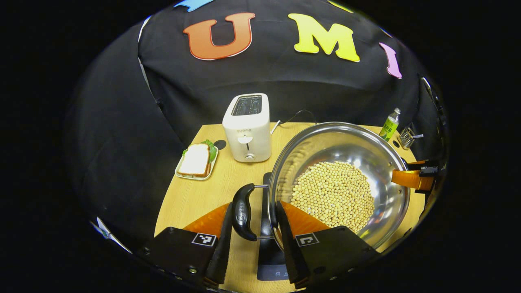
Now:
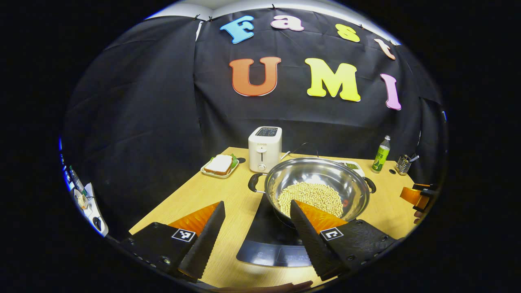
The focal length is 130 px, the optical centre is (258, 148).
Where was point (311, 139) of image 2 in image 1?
[303, 104]
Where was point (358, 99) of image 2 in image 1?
[357, 60]
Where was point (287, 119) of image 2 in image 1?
[270, 80]
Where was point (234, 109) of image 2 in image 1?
[198, 79]
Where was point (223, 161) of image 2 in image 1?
[198, 156]
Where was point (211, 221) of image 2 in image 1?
on the gripper
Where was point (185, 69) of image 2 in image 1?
[132, 52]
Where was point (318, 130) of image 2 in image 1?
[312, 93]
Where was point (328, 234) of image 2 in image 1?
on the gripper
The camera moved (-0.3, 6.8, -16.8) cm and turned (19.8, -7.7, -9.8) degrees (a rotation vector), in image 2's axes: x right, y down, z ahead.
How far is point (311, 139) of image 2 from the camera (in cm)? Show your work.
Match in image 1: (303, 104)
Lens distortion: too large to triangulate
Depth by eye ~ 74.5 cm
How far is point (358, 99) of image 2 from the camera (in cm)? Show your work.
Match in image 1: (357, 60)
Lens distortion: too large to triangulate
Depth by eye ~ 57.8 cm
